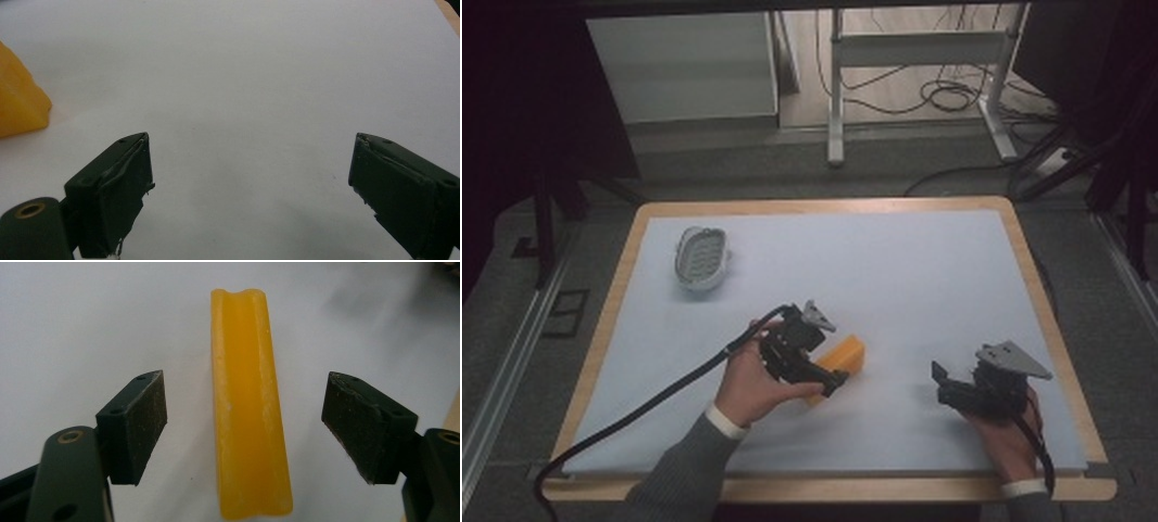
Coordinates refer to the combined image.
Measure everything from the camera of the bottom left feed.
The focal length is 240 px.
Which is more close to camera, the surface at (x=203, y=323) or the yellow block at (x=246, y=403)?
The nearer one is the yellow block at (x=246, y=403).
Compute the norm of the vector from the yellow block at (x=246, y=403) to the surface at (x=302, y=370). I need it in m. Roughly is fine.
About 0.10 metres, straight-line.
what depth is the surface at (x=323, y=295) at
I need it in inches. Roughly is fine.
I'd say 8 inches.
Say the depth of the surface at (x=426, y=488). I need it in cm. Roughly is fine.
I'd estimate 7 centimetres.
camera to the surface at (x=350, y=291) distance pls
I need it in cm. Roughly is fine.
Roughly 21 centimetres from the viewpoint.
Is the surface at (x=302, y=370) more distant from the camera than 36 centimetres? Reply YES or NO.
NO
